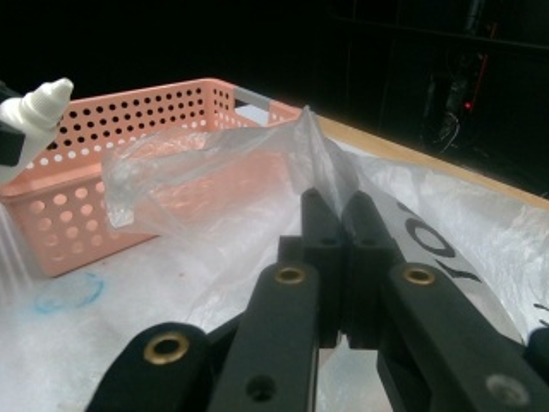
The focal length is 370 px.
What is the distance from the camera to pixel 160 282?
0.311 m

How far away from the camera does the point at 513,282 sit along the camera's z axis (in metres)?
0.277

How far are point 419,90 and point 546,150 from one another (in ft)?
1.973

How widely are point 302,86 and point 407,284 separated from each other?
1425 mm

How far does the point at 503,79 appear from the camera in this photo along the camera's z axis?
166.0 centimetres

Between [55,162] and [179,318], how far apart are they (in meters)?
0.302

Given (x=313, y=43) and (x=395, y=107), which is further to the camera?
(x=395, y=107)

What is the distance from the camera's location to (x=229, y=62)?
3.748 feet

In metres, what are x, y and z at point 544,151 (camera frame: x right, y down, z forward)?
(1.169, -0.234, 1.519)

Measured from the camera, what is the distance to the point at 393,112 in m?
1.666

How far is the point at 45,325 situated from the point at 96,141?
10.90 inches

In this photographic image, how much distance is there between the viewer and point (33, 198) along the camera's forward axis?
28.1cm

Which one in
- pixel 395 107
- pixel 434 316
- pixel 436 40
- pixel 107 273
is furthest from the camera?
pixel 395 107

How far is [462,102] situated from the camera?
183.5 centimetres

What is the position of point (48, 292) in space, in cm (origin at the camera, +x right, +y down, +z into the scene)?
(-17.6, 6.8, 30.5)

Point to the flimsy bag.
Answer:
(223, 158)

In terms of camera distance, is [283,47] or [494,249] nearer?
[494,249]

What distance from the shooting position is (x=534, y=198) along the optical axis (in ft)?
1.444
